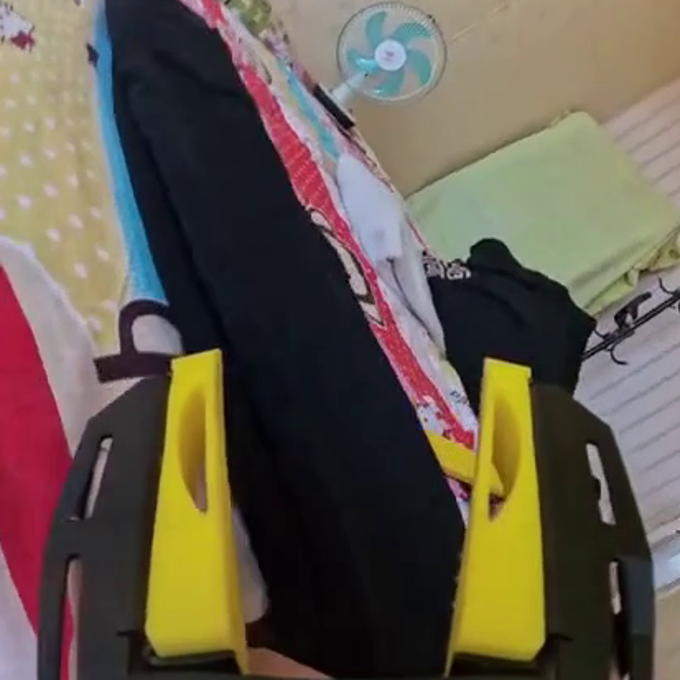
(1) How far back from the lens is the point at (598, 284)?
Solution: It's roughly 236.3 centimeters from the lens.
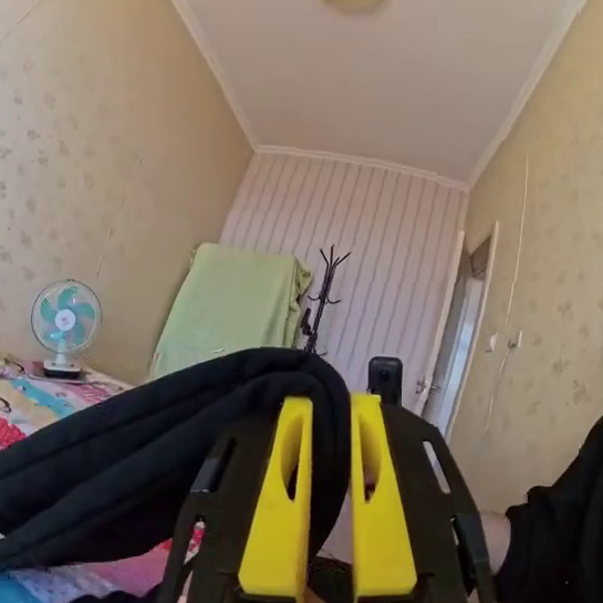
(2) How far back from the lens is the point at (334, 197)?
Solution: It's roughly 326.1 centimeters from the lens.
